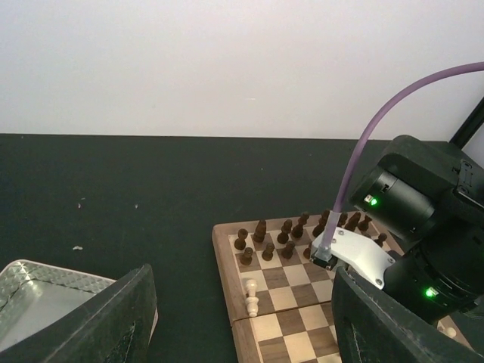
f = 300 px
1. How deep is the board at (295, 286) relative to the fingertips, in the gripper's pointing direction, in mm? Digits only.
222
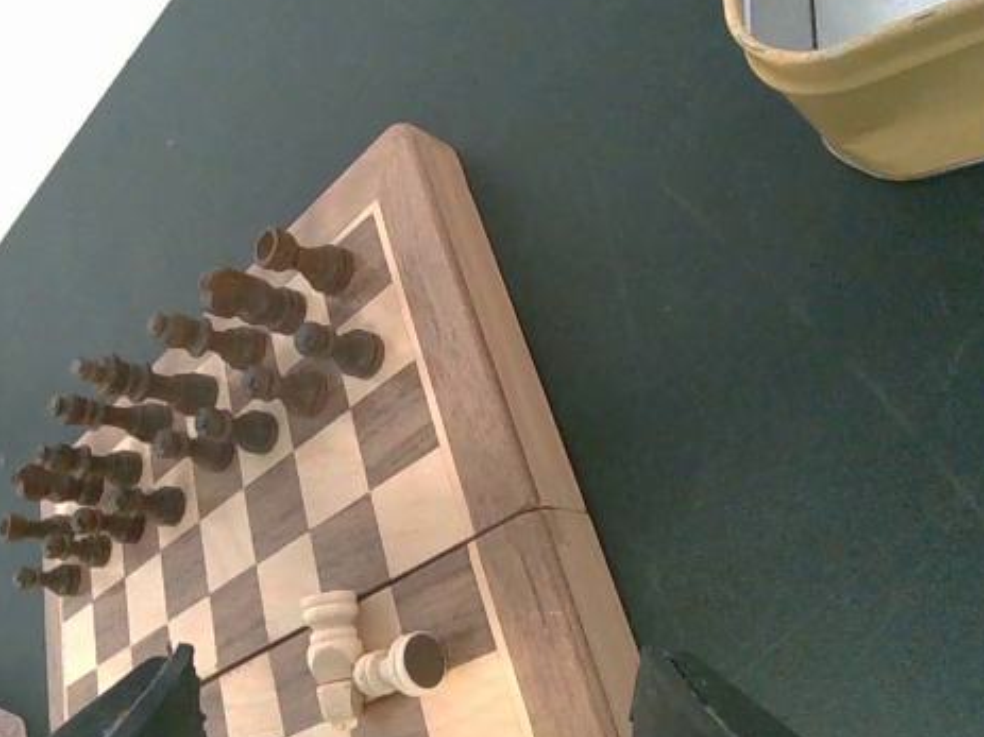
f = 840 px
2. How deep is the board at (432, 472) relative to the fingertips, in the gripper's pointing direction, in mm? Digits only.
135
